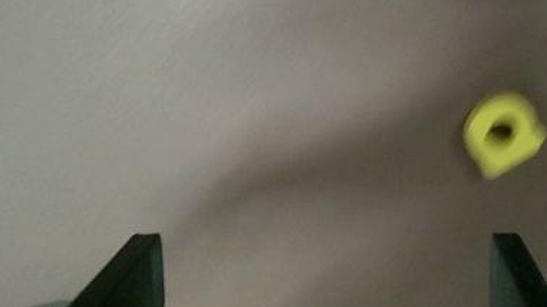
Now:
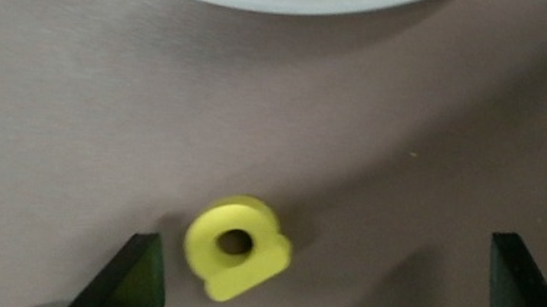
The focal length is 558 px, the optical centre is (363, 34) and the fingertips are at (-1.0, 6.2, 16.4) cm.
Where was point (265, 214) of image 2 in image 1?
[527, 105]
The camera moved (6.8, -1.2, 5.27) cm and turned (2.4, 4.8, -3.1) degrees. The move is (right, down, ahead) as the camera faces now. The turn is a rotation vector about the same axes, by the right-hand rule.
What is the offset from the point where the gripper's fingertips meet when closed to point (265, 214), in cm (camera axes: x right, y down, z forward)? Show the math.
Match in image 1: (527, 105)
Lens distortion: small
Without the rotation = (527, 105) rotated by (-2.4, -4.8, 3.1) degrees = (474, 135)
Parallax in x = 474 − 265 = 209 px
Pixels from centre = 474 − 363 = 111 px
Depth = (focal length × move right − pixels from centre × move ahead) / parallax = (558 × 6.8 − 111 × 5.27) / 209 = (3794.4 − 584.97) / 209 = 3209.43 / 209 = 15.4 cm
Right of the camera = (x − centre x) × depth / focal length = (265 − 363) × 15.4 / 558 = -2.7 cm
Down from the camera = (y − centre y) × depth / focal length = (214 − 34) × 15.4 / 558 = 5.0 cm
From the fingertips = (right, down, depth) − fingertips = (-2.7, 5.0, 15.4) − (-1.0, 6.2, 16.4) = (-1.7, -1.2, -1.0) cm
Between the fingers? maybe
